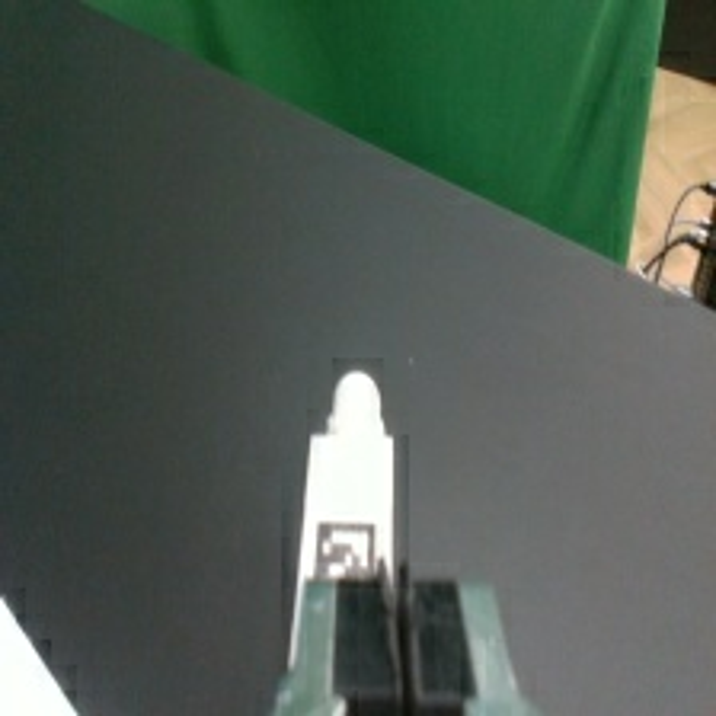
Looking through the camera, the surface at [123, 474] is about 226 millimeters away.
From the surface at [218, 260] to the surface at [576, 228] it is 521 millimeters.
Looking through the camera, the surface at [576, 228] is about 664 millimeters away.
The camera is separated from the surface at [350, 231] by 306 millimeters.
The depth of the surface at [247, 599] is 195 millimeters.
